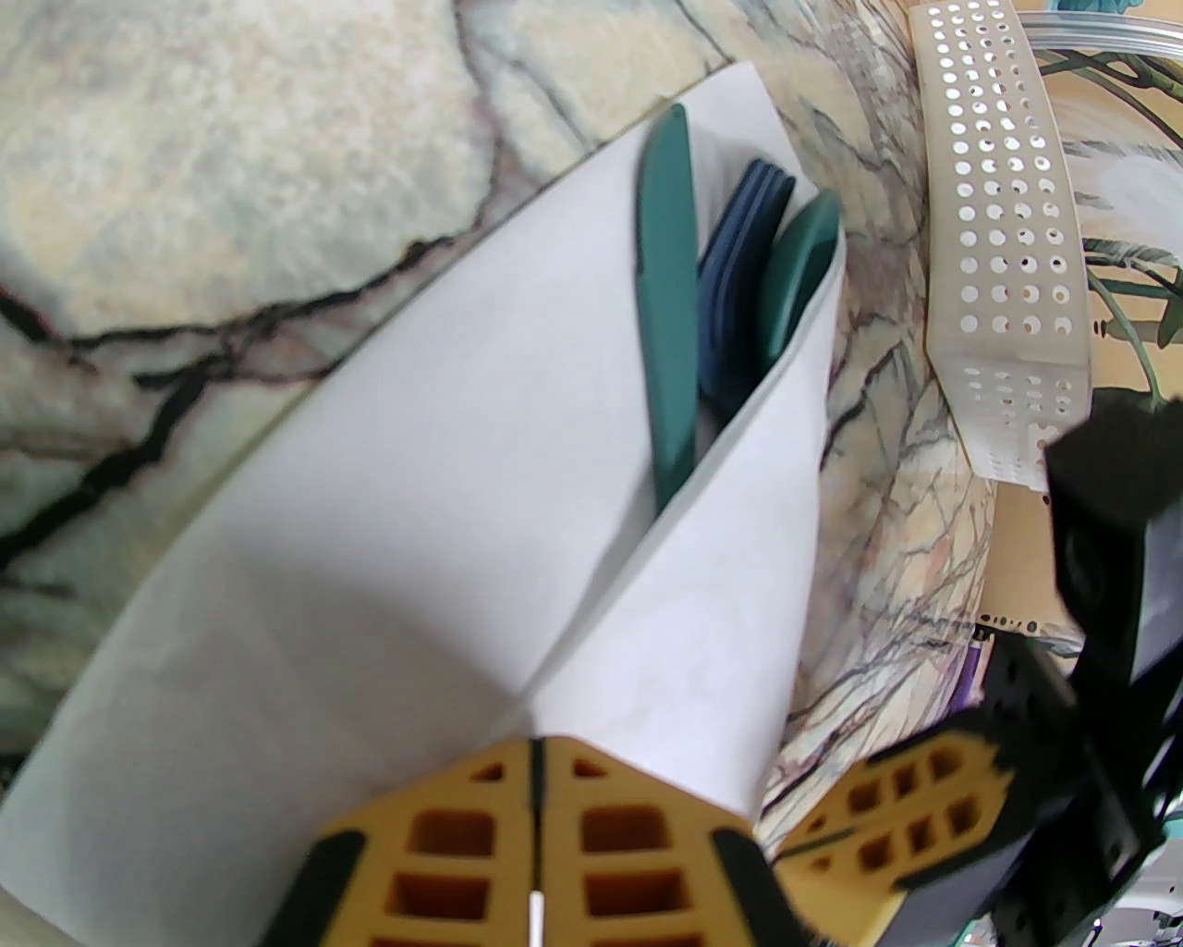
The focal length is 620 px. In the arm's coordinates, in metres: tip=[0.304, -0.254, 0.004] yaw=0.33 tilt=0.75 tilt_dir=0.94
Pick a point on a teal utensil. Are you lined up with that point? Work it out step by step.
Teal utensil: at (667, 228)
Spot straight below the gripper: (506, 739)
Offset right in the image: about 0.029 m
Offset up in the image: about 0.083 m
Image right, in the arm's axes = (cos(yaw), sin(yaw)) = (cos(0.33), sin(0.33)) = (0.946, 0.324)
Image up, in the arm's axes = (-sin(yaw), cos(yaw)) = (-0.324, 0.946)
Move = offset right * image right + offset up * image up = 0.029 * (0.946, 0.324) + 0.083 * (-0.324, 0.946) = (0.001, 0.088) m
Goal = tip + move = (0.304, -0.254) + (0.001, 0.088) = (0.305, -0.166) m
Distance to move = sqrt(0.001^2 + 0.088^2) = 0.088 m
Lined up (within 0.02 m)? 0.088 >= 0.02, so no
